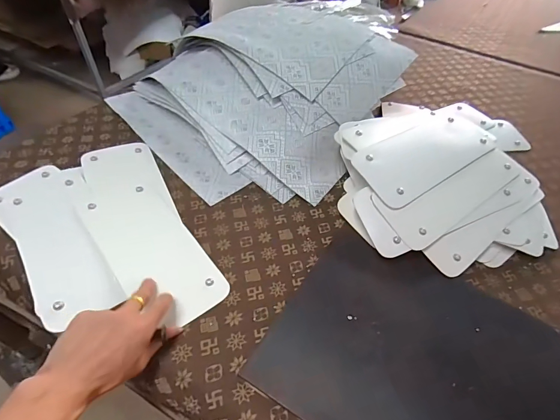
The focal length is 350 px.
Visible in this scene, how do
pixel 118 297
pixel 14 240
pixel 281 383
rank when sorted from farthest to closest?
pixel 14 240 → pixel 118 297 → pixel 281 383

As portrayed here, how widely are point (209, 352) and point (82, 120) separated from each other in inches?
23.06

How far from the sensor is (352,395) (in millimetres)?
415

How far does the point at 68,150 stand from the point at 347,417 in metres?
0.674

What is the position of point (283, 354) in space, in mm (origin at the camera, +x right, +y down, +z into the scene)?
(6, 188, 449)

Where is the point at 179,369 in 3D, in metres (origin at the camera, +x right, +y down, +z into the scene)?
(-0.122, 0.198, 0.441)

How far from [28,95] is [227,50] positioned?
1.881 metres

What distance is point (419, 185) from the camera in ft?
1.771

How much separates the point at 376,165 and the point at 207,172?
321 mm

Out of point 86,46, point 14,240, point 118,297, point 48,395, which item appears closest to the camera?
point 48,395

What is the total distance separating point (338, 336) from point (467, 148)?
0.401m

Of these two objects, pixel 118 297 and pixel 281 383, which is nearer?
pixel 281 383

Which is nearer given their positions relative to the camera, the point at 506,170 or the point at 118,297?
the point at 118,297

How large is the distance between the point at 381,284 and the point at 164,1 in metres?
2.361

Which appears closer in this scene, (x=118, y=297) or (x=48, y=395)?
(x=48, y=395)

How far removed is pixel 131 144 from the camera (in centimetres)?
72.0

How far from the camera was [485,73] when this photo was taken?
963mm

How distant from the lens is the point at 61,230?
55.9 centimetres

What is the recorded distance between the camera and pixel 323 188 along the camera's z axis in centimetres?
65.0

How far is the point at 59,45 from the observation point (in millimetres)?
2298

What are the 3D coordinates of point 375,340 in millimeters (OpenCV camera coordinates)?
(129, 176, 456)

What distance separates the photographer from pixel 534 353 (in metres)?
0.444

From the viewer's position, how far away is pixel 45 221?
57.3 centimetres
